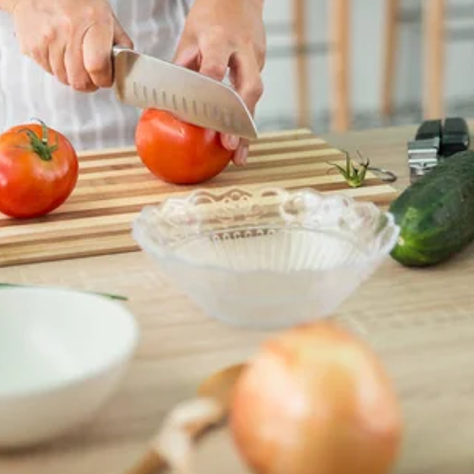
- is the clear glass bowl @ (266, 251) more distant from the lens than the wooden spoon
(Y/N)
- Y.
- From this vantage point, how far off is the knife @ (180, 93), in feet?
- I'd say 5 feet.
- Compute the depth of the wooden plank @ (134, 192) in camera coordinates. Answer in feet.
- Around 5 feet.
- Give the depth of the white ceramic bowl @ (7, 364) relative to the camera. Answer in feet.
- Somewhere near 4 feet.
